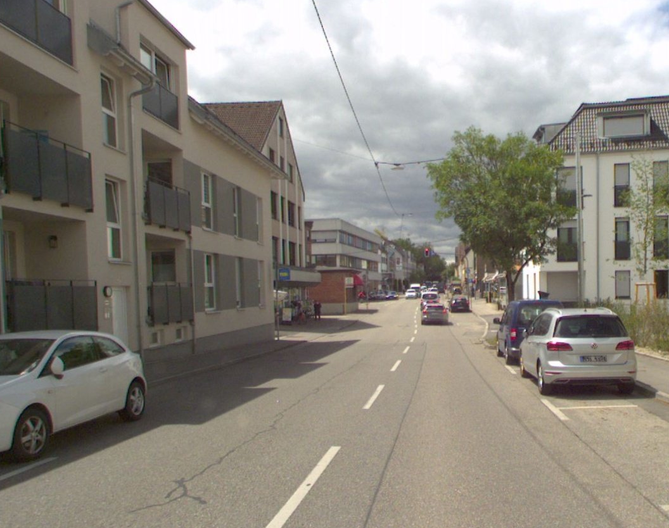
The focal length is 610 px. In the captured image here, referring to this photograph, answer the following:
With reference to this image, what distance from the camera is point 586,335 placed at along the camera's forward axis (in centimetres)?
1019

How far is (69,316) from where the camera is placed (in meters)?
14.4

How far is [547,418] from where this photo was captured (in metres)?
8.39

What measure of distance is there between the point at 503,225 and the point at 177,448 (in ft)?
56.2

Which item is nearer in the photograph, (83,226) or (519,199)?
(83,226)

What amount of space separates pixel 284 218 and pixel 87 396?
127 feet

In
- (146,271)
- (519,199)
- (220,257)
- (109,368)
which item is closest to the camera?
(109,368)

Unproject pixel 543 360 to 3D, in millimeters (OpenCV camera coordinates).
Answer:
(3815, 1710, 10560)

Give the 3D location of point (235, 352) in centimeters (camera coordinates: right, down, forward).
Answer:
(-329, 313, 2216)

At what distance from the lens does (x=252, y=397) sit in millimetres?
11554

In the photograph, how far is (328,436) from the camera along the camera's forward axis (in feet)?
25.1

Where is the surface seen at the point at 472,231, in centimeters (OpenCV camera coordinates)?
(519, -118, 2233)

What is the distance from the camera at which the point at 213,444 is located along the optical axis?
7469 millimetres

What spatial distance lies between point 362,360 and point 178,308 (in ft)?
19.4

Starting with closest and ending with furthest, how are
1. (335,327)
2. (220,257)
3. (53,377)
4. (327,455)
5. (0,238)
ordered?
1. (327,455)
2. (53,377)
3. (0,238)
4. (220,257)
5. (335,327)

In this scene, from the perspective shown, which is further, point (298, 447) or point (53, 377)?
point (53, 377)

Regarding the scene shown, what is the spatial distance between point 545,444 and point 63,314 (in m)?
11.2

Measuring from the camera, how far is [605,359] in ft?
32.8

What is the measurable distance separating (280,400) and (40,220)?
807cm

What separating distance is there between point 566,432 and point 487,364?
8.81m

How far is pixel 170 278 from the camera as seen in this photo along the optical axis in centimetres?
2169

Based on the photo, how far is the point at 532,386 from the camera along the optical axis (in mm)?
11831

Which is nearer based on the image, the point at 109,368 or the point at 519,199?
the point at 109,368
